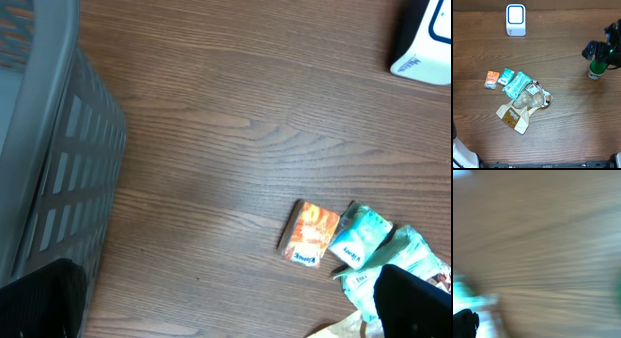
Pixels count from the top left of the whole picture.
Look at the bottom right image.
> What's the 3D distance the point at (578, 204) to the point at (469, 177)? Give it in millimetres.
213 millimetres
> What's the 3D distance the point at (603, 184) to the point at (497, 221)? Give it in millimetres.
182 millimetres
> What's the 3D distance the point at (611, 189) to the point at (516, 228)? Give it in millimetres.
157 millimetres
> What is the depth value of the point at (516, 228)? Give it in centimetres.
30.8 centimetres
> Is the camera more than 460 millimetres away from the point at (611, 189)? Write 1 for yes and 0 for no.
0
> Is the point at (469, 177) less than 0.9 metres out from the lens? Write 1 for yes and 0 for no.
1
